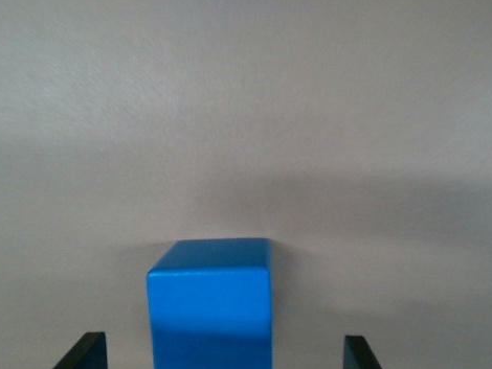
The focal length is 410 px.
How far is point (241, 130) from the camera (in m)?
0.199
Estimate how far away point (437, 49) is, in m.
0.191
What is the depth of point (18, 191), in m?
0.208
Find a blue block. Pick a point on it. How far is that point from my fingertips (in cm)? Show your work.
Where the fingertips would meet: pixel (229, 345), depth ≈ 16.4 cm
Blue block: pixel (211, 310), depth ≈ 15.9 cm
Forward = object depth − fingertip depth = 15.9 − 16.4 = -0.5 cm
Right of the fingertips ≈ -0.6 cm
Down from the fingertips ≈ -1.5 cm
Distance = √(forward² + right² + down²) = √((-0.5)² + (-0.6)² + (-1.5)²) = 1.7 cm
